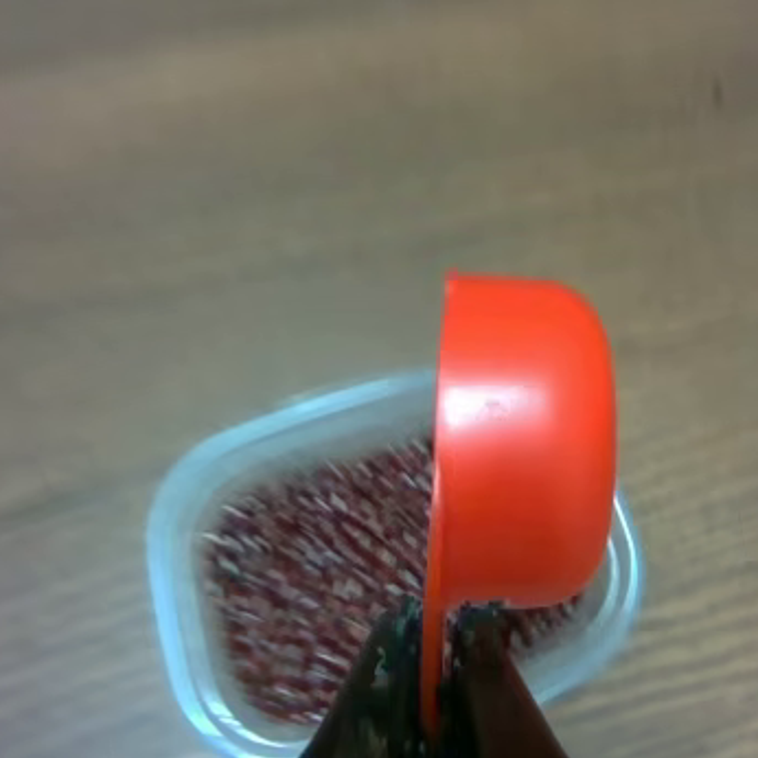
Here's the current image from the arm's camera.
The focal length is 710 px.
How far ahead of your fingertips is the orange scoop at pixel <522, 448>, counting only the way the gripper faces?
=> The gripper's remaining advance to be level with the orange scoop at pixel <522, 448> is 1.0 cm.
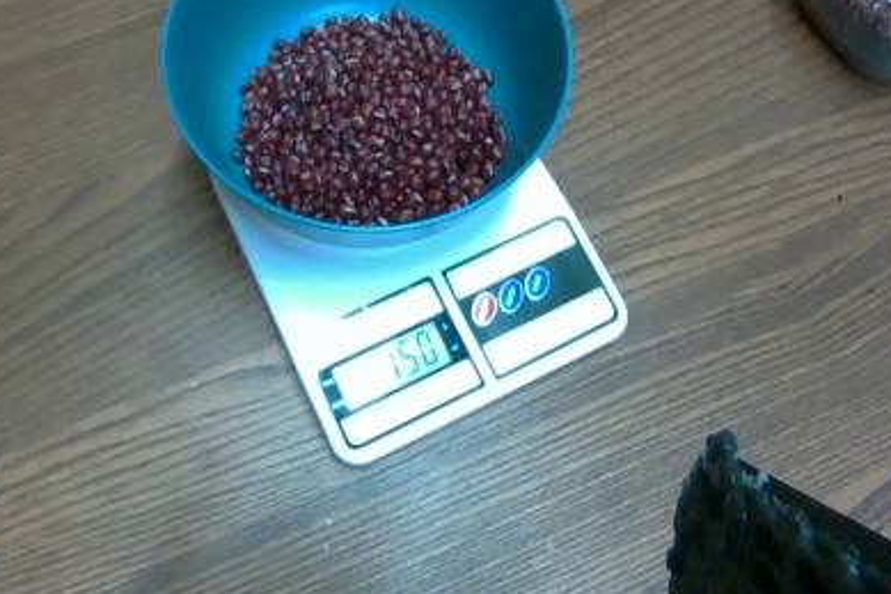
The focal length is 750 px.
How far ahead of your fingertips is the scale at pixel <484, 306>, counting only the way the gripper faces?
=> The gripper's remaining advance to be level with the scale at pixel <484, 306> is 22.5 cm.
